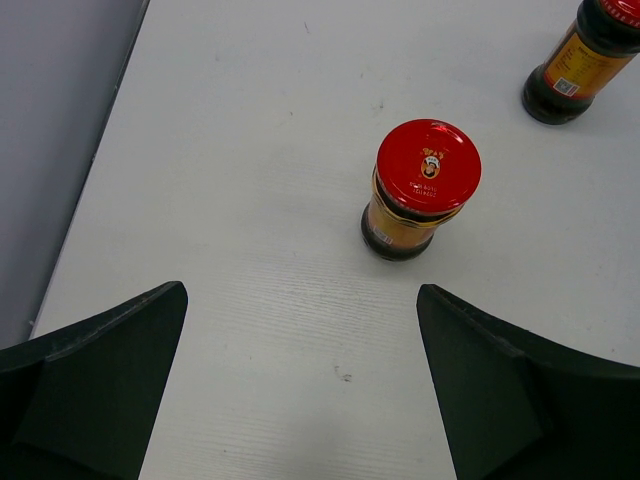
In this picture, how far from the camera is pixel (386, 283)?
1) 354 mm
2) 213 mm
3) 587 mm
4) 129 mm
1
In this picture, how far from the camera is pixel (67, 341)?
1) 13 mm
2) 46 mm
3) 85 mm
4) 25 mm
3
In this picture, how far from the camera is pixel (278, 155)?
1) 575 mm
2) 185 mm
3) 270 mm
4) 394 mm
4
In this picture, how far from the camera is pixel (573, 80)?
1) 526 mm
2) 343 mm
2
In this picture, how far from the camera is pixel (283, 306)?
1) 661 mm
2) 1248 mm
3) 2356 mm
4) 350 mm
4
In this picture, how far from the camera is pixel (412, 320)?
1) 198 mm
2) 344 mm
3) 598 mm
2
